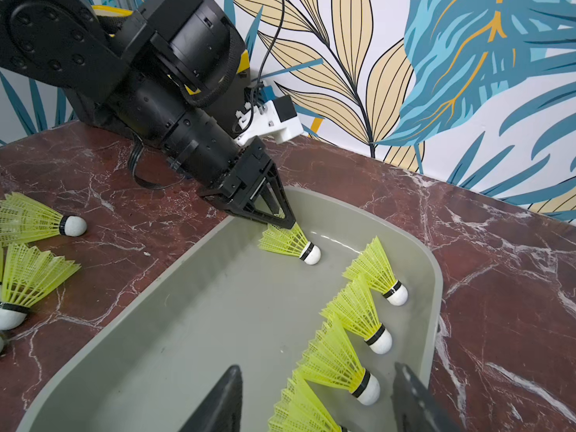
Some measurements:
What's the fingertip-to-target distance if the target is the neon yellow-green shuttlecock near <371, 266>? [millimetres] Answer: 228 millimetres.
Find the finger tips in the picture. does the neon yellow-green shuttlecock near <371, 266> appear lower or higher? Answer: Higher.
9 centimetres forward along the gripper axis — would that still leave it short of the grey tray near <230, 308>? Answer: Yes.
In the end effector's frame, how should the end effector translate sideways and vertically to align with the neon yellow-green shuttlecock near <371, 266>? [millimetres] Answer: 63 millimetres to the right, 90 millimetres down.
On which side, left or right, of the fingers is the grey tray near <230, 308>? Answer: Left.
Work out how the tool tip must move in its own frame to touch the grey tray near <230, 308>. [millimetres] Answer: 104 millimetres to the left, 130 millimetres down, 176 millimetres forward.
